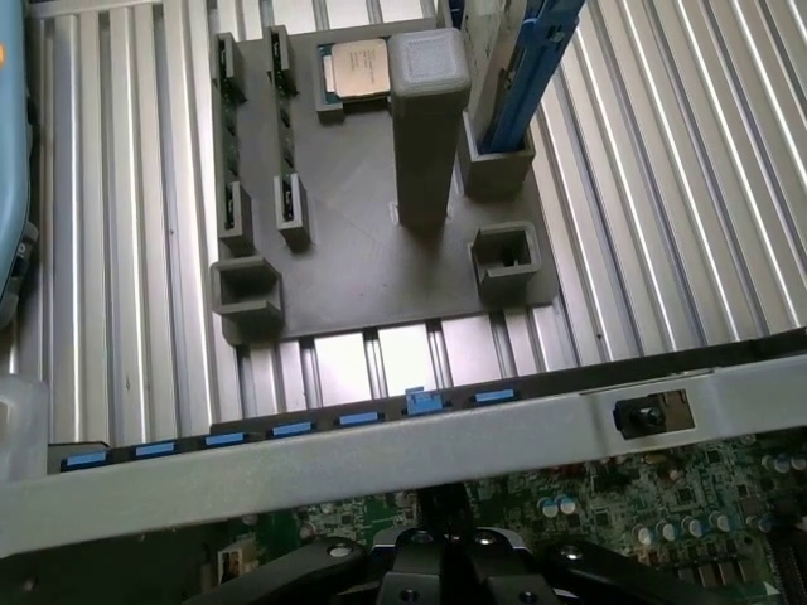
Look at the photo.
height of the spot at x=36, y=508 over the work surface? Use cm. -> Its height is 17.4cm.
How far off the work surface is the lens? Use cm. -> The camera is at 30.2cm.
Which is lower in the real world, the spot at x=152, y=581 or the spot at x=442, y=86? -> It's the spot at x=152, y=581.
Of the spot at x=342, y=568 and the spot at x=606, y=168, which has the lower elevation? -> It's the spot at x=606, y=168.
